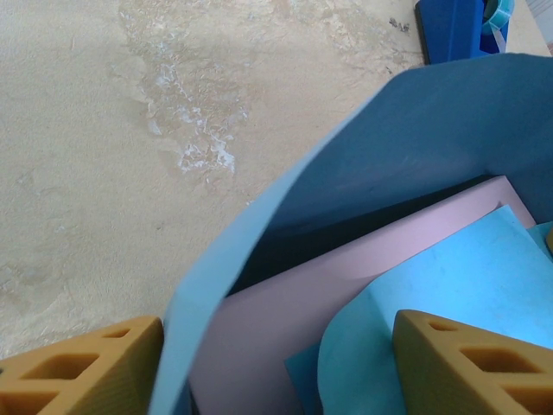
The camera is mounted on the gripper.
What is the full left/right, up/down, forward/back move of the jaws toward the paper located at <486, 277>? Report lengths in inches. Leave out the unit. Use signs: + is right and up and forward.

2.8, 0.0, 0.9

